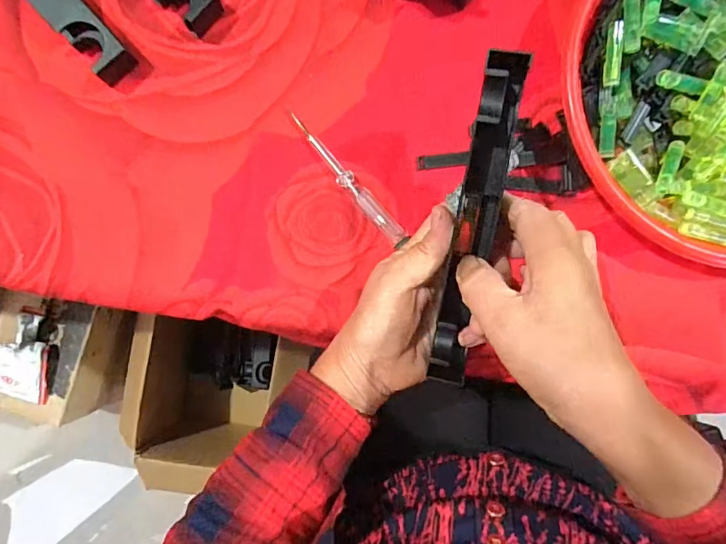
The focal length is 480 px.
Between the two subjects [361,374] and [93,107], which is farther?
[93,107]

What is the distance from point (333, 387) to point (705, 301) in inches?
10.96

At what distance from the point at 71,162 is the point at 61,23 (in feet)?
0.324

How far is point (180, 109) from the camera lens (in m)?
0.370

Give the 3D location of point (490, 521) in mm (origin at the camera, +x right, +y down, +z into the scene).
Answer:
(81, 159, 308)

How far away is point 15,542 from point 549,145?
195.8 cm

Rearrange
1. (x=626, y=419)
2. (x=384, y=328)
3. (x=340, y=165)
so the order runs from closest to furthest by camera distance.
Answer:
(x=626, y=419), (x=384, y=328), (x=340, y=165)

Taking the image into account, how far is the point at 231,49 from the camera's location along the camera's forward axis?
37.3 centimetres

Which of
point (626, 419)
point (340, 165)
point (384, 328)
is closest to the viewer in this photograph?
point (626, 419)

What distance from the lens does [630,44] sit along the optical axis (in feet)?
1.062

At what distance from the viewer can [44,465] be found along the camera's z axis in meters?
1.612

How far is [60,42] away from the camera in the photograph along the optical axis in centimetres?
37.5

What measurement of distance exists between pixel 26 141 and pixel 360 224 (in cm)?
26.9

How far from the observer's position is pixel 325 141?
1.186 feet

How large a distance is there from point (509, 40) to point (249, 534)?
387 millimetres

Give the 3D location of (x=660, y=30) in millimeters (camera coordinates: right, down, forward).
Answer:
(199, -161, 322)

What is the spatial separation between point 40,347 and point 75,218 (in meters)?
0.396

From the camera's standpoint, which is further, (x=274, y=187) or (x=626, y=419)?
(x=274, y=187)

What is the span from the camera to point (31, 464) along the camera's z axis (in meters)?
1.580

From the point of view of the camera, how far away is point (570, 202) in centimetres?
35.8

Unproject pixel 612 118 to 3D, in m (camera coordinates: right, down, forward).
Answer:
(0.170, -0.105, 0.330)

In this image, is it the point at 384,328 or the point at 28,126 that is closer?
the point at 384,328

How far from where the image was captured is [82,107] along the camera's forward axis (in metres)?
0.372
